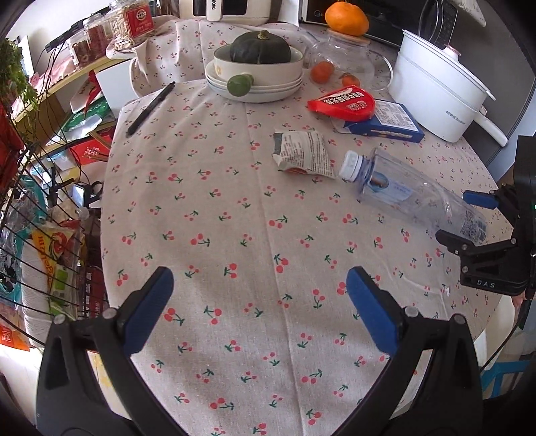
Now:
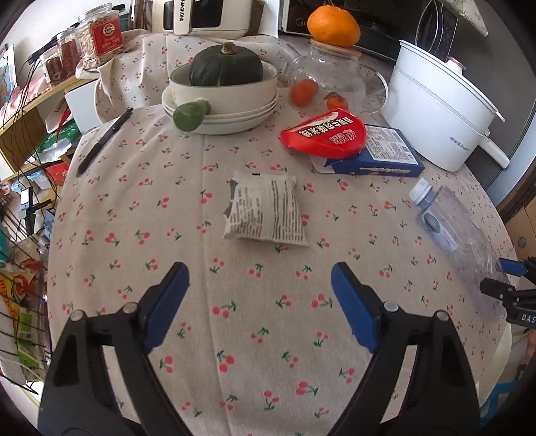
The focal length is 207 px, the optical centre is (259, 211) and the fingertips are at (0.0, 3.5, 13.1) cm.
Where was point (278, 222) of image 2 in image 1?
[314, 160]
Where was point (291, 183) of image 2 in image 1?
[320, 136]
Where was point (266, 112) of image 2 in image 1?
[295, 86]
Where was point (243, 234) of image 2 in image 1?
[291, 164]
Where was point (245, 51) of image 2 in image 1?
[276, 38]
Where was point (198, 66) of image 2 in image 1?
[239, 48]
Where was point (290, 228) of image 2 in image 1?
[323, 166]
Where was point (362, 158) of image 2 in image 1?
[372, 122]
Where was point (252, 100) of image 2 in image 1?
[285, 76]
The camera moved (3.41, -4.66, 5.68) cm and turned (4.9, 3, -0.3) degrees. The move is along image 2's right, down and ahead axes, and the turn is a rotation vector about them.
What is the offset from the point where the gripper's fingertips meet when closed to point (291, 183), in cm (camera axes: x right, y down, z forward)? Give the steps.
Match in image 1: (320, 136)
Lens distortion: too large to triangulate
Depth ~ 18.9 cm
Right of the camera = (x - centre x) * depth / focal length = (291 - 259) * 18.9 / 207 = 2.9 cm
Down from the camera = (y - centre y) * depth / focal length = (183 - 211) * 18.9 / 207 = -2.6 cm
Offset = (right, down, depth) - fingertips = (2.9, -2.6, 18.9) - (0.0, 3.5, 13.1) = (2.9, -6.1, 5.8) cm
Between the fingers? no
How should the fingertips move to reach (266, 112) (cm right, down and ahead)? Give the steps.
Match in image 1: (295, 86)
Lens distortion: too large to triangulate
Depth ~ 24.4 cm
Right of the camera ~ 0.9 cm
Down from the camera ~ -12.7 cm
Offset = (right, down, depth) - fingertips = (0.9, -12.7, 24.4) - (0.0, 3.5, 13.1) = (0.9, -16.2, 11.3) cm
Between the fingers? no
